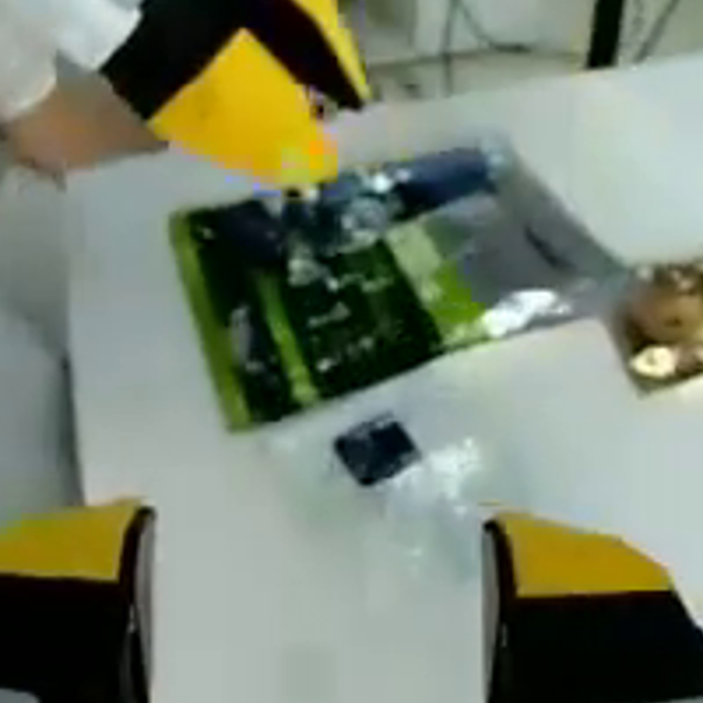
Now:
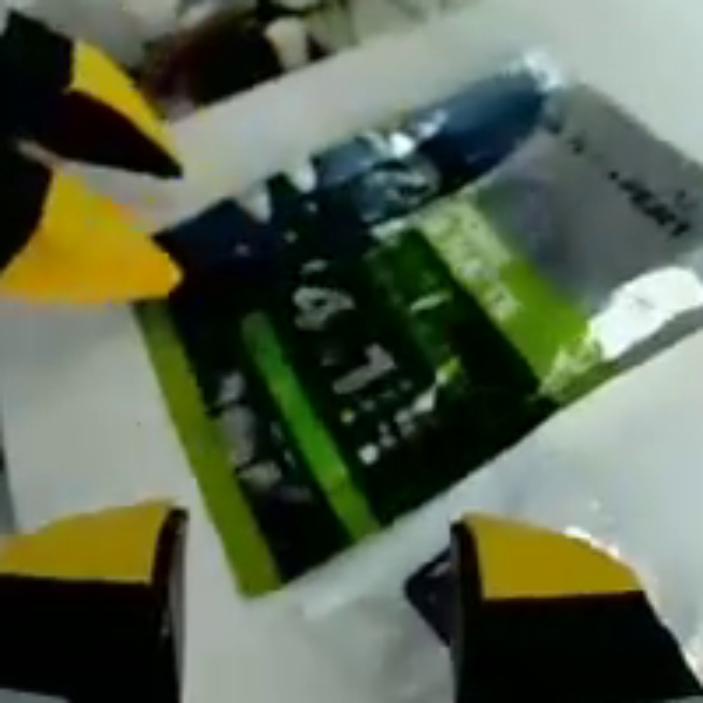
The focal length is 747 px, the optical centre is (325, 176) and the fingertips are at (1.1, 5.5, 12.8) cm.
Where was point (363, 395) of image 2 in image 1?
[328, 328]
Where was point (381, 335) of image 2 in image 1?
[345, 297]
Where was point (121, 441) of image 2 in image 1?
[155, 329]
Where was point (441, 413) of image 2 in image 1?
[377, 350]
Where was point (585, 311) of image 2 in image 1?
[483, 304]
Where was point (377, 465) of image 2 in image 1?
[328, 372]
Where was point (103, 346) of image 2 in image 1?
[145, 265]
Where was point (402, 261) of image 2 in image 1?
[367, 256]
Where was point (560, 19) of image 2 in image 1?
[531, 113]
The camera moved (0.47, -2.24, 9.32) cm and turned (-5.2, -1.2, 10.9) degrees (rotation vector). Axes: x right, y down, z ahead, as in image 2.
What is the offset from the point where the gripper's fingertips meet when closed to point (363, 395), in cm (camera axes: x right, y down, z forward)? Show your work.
In image 1: (328, 328)
Lens distortion: small
Corrected for the turn = (328, 328) rotated by (5.2, 1.2, -10.9) degrees = (365, 254)
Disparity in y = 254 − 395 = -141 px
Pixels from centre = 254 − 176 = 78 px
Depth = (focal length × move down − pixels from centre × move ahead) ÷ disparity = (747 × (-2.24) − 78 × 9.32) ÷ (-141) = (-1673.28 − 726.96) ÷ (-141) = -2400.24 ÷ (-141) = 17.0 cm
Right of the camera = (x − centre x) × depth ÷ focal length = (363 − 325) × 17.0 ÷ 747 = 0.9 cm
Down from the camera = (y − centre y) × depth ÷ focal length = (395 − 176) × 17.0 ÷ 747 = 5.0 cm
From the fingertips = (right, down, depth) − fingertips = (0.9, 5.0, 17.0) − (1.1, 5.5, 12.8) = (-0.2, -0.5, 4.2) cm
Is that point where the fingertips would close? no
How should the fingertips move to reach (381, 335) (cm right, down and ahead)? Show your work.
In image 1: (345, 297)
Lens distortion: small
Corrected for the turn = (345, 297) rotated by (5.2, 1.2, -10.9) degrees = (376, 221)
Disparity in y = 221 − 335 = -114 px
Pixels from centre = 221 − 176 = 45 px
Depth = (focal length × move down − pixels from centre × move ahead) ÷ disparity = (747 × (-2.24) − 45 × 9.32) ÷ (-114) = (-1673.28 − 419.4) ÷ (-114) = -2092.68 ÷ (-114) = 18.4 cm
Right of the camera = (x − centre x) × depth ÷ focal length = (381 − 325) × 18.4 ÷ 747 = 1.4 cm
Down from the camera = (y − centre y) × depth ÷ focal length = (335 − 176) × 18.4 ÷ 747 = 3.9 cm
From the fingertips = (right, down, depth) − fingertips = (1.4, 3.9, 18.4) − (1.1, 5.5, 12.8) = (0.3, -1.6, 5.6) cm
Is that point where the fingertips would close? no
